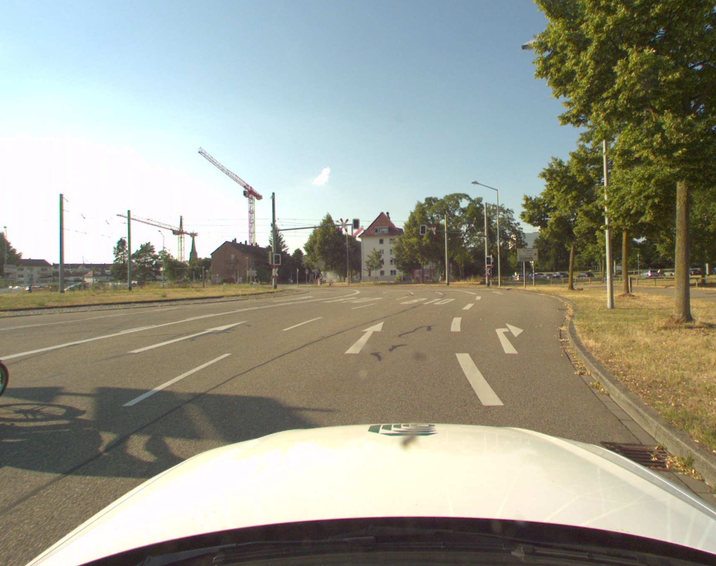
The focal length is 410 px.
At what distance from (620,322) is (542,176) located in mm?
11394

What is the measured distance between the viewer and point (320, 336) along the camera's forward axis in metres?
10.1

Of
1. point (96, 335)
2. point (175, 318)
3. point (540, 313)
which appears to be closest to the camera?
point (96, 335)

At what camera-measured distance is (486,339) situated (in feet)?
29.4

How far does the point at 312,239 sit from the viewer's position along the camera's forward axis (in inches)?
2697

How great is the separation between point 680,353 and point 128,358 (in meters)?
9.87

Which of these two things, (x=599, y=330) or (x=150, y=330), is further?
(x=150, y=330)

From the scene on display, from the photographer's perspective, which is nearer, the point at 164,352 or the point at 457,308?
the point at 164,352

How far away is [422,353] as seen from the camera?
7.65m

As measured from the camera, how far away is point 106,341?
1025cm

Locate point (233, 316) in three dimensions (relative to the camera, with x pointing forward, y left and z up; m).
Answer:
(15.30, 4.40, -1.17)

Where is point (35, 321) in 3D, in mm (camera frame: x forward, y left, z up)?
(14867, 10706, -1252)

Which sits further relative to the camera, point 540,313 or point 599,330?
point 540,313

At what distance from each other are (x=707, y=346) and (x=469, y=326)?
5.25 metres

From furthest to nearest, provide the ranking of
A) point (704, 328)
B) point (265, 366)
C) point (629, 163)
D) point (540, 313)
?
point (540, 313) > point (704, 328) > point (629, 163) > point (265, 366)

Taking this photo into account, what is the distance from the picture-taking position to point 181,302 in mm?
22792

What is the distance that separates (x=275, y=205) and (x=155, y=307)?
63.3ft

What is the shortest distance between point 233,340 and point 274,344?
1.22m

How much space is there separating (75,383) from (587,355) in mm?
7825

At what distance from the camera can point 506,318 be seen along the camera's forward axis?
1275cm

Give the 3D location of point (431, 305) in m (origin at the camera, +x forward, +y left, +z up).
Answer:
(18.33, -3.41, -1.01)

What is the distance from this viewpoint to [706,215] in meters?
23.6

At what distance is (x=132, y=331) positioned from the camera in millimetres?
11818
